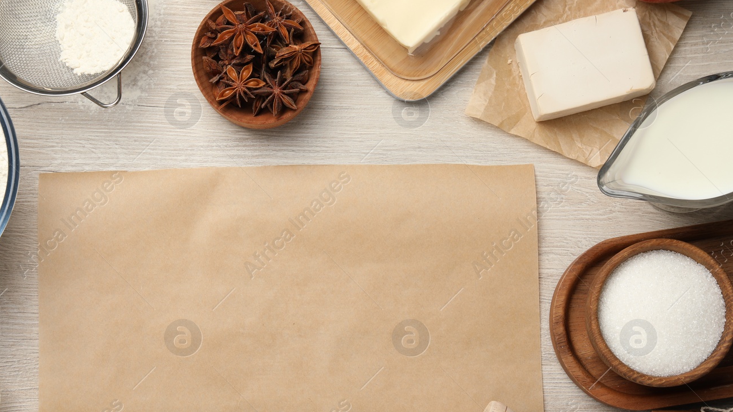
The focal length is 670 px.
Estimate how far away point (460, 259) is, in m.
0.387
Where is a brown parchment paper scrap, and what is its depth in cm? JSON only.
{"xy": [286, 325], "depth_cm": 38.6}
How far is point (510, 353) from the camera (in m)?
0.385
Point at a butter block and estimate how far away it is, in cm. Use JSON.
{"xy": [584, 65], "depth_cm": 37.3}
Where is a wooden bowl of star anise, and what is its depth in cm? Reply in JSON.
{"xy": [256, 60], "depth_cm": 37.0}
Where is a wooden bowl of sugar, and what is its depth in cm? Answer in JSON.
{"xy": [661, 313], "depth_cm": 34.7}
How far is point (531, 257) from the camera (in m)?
0.387
